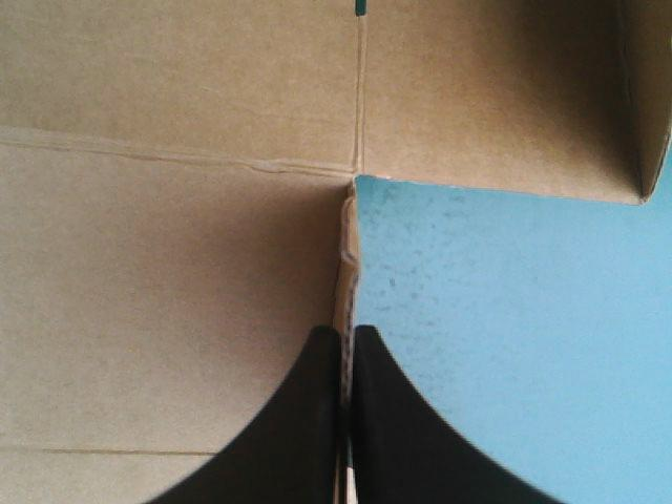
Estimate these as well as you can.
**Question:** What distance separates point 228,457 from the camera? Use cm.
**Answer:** Roughly 7.0 cm from the viewpoint.

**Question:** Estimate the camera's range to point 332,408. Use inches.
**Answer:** Somewhere near 3.5 in.

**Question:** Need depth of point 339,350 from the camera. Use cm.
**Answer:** Its depth is about 10.5 cm.

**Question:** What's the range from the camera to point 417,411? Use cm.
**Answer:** Looks like 8.3 cm.

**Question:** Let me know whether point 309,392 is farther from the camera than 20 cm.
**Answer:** no

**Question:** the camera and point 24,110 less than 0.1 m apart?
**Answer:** no

